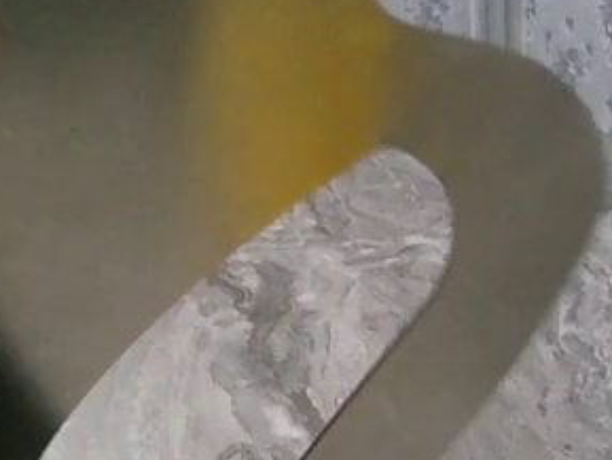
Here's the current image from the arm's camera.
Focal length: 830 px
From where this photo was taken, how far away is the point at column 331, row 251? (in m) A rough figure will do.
0.69 metres

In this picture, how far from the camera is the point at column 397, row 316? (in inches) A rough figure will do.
23 inches

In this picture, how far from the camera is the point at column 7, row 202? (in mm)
65 millimetres

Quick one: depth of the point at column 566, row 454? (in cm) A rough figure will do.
46 centimetres

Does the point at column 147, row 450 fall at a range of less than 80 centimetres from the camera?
yes

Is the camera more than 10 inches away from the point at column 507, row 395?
yes

